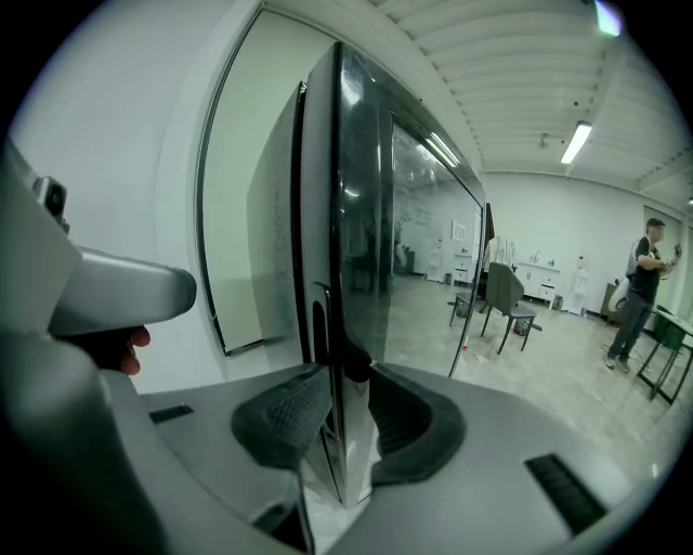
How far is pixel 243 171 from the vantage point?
52.6 centimetres

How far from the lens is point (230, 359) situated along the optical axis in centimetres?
65.3

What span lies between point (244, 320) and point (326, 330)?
28.31 inches

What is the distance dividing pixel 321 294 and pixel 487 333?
2.167 m

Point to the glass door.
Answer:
[343, 272]

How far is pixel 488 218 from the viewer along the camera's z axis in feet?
7.579

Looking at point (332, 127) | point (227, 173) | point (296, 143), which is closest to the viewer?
point (332, 127)

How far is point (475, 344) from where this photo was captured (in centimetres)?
132.1

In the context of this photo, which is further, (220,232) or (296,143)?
(220,232)

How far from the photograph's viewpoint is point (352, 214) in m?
0.087

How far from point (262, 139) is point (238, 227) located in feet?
1.349

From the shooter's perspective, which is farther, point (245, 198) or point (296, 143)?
point (245, 198)

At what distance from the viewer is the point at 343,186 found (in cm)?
8.1

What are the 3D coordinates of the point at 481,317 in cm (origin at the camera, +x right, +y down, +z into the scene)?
(175.6, 48.9, 182.2)

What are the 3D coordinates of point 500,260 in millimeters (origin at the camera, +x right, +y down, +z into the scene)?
(2330, -304, 1994)

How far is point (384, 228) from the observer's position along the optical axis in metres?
0.100

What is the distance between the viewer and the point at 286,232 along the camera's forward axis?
116 mm

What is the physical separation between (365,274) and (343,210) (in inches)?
1.53
